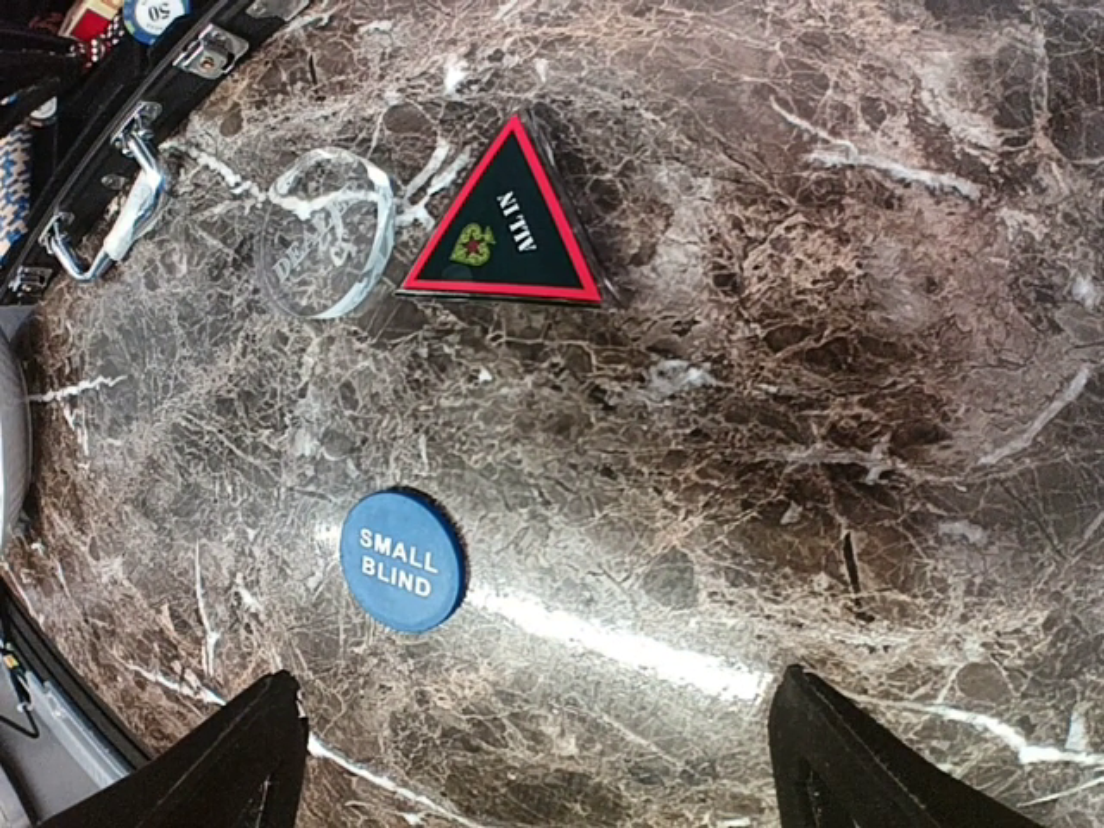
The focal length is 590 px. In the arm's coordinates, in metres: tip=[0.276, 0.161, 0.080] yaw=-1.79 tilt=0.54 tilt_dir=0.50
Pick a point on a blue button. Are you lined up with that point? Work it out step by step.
Blue button: pixel (404, 568)
Spot straight below the gripper: (632, 588)
Offset right in the picture ~ -0.074 m
Offset up in the picture ~ -0.002 m
Picture right, in the arm's axes = (cos(yaw), sin(yaw)) = (cos(-1.79), sin(-1.79)) = (-0.217, -0.976)
Picture up, in the arm's axes = (-sin(yaw), cos(yaw)) = (0.976, -0.217)
Move = offset right * picture right + offset up * picture up = -0.074 * (-0.217, -0.976) + (-0.002) * (0.976, -0.217) = (0.014, 0.073) m
Target = tip + move = (0.276, 0.161) + (0.014, 0.073) = (0.290, 0.234) m
Length of the move = sqrt(0.014**2 + 0.073**2) = 0.074 m
Lined up (within 0.02 m)? 0.074 >= 0.02, so no
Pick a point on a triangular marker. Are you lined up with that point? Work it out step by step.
Triangular marker: pixel (508, 240)
Spot straight below the gripper: (632, 588)
Offset right in the picture ~ -0.032 m
Offset up in the picture ~ 0.096 m
Picture right, in the arm's axes = (cos(yaw), sin(yaw)) = (cos(-1.79), sin(-1.79)) = (-0.217, -0.976)
Picture up, in the arm's axes = (-sin(yaw), cos(yaw)) = (0.976, -0.217)
Move = offset right * picture right + offset up * picture up = -0.032 * (-0.217, -0.976) + 0.096 * (0.976, -0.217) = (0.101, 0.010) m
Target = tip + move = (0.276, 0.161) + (0.101, 0.010) = (0.377, 0.171) m
Length of the move = sqrt(0.101**2 + 0.010**2) = 0.101 m
Lined up (within 0.02 m)? 0.101 >= 0.02, so no
